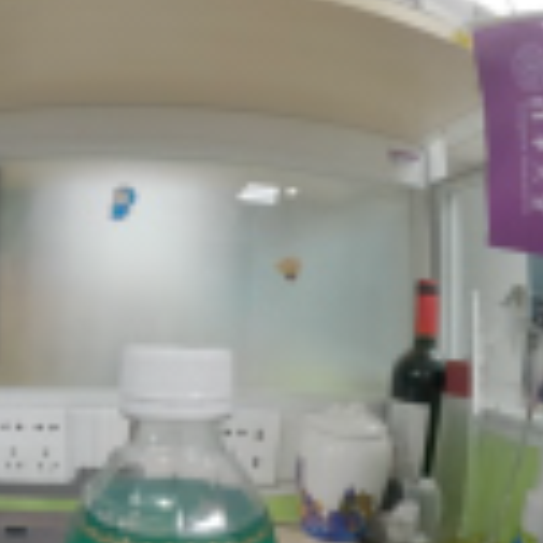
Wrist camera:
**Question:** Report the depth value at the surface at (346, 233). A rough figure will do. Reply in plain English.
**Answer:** From the viewpoint of this photo, the surface at (346, 233) is 58 cm away.

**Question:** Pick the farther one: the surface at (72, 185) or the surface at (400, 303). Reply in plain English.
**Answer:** In this photo, of the surface at (72, 185) and the surface at (400, 303), the more distant one is the surface at (400, 303).

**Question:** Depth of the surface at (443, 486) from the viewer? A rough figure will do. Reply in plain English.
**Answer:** From the look of it, the surface at (443, 486) is 41 cm from the camera.

